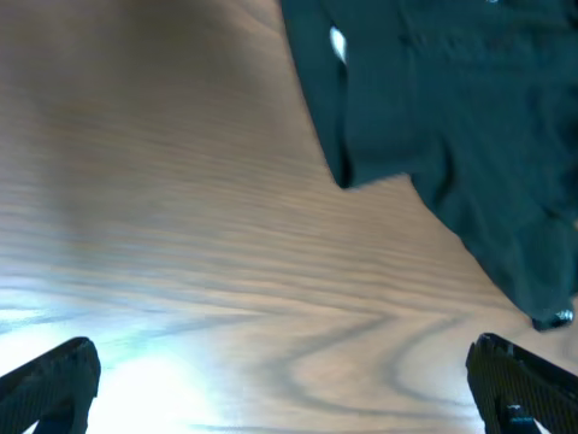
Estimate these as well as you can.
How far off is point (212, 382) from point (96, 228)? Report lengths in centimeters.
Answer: Somewhere around 11.7 centimeters.
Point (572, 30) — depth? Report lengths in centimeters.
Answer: 40.1 centimeters.
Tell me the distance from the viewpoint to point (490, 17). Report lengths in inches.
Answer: Depth: 13.6 inches.
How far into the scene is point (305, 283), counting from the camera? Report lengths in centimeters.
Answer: Depth: 27.1 centimeters.
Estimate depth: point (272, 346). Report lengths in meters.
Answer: The camera is 0.261 meters from point (272, 346).
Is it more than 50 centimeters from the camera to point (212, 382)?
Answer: No
